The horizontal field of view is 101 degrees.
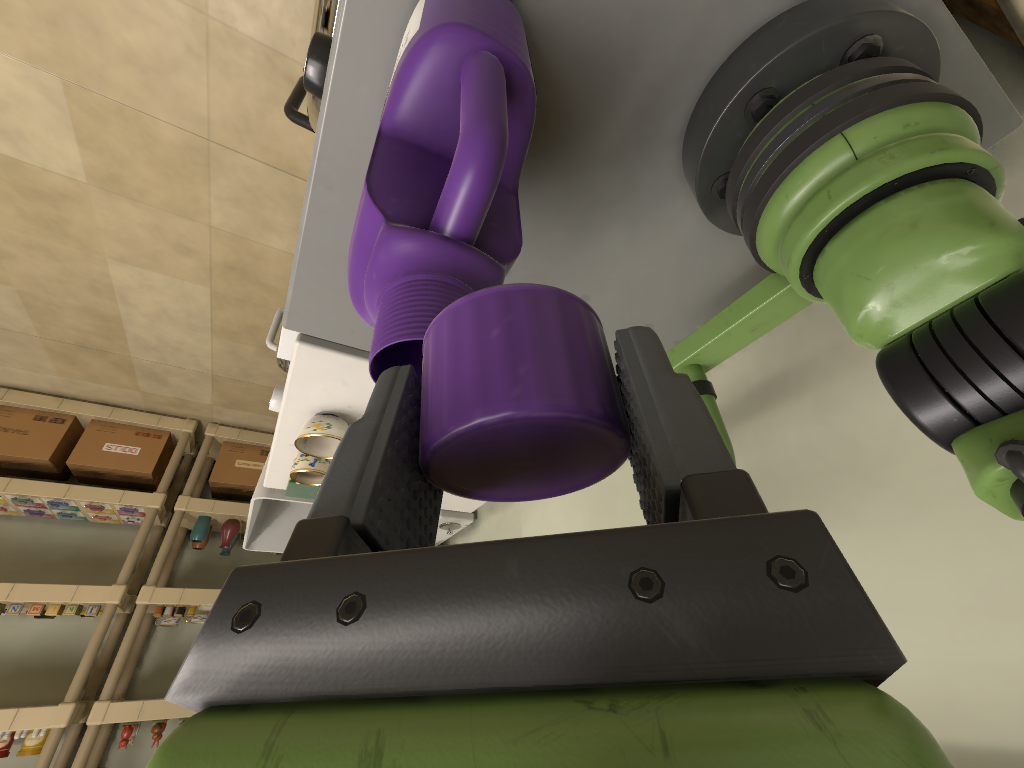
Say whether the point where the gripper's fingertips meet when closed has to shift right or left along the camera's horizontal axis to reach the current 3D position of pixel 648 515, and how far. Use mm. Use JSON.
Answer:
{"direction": "right", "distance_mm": 29}

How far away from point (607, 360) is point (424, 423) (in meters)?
0.051

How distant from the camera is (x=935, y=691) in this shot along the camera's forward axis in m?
0.385

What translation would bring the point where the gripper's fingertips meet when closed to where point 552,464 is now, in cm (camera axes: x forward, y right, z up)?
(-1.8, 0.8, -1.8)

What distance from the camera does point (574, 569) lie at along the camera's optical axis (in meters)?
0.061

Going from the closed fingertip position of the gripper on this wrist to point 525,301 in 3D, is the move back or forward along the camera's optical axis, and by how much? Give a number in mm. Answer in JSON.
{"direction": "back", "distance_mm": 22}

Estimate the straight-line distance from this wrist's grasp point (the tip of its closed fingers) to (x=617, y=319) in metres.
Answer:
0.485

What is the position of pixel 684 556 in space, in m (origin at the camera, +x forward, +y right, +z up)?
(0.059, 0.024, -0.024)

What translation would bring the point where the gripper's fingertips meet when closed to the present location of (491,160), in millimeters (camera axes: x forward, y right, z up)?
(56, -12, 103)

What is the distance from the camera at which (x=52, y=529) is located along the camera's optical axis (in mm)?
2104

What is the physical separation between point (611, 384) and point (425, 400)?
48 millimetres

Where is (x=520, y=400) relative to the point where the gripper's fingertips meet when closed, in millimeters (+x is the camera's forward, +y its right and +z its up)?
(-39, -2, 0)

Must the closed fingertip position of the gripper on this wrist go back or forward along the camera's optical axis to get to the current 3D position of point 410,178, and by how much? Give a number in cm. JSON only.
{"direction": "forward", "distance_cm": 9.6}

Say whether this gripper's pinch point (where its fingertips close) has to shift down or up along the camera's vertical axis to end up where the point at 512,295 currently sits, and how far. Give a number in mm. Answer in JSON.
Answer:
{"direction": "up", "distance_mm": 27}

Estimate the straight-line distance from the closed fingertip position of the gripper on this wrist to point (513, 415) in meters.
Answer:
0.040

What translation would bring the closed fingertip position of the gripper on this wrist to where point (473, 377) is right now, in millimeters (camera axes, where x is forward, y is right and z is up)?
(-33, -12, 5)

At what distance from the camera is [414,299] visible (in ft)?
0.610

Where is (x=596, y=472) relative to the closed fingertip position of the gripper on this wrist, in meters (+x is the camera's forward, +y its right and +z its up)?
(-0.010, 0.021, -0.022)

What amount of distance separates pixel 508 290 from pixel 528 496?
0.064m

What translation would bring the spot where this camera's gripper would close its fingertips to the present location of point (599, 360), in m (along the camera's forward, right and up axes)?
(-0.023, 0.019, 0.010)
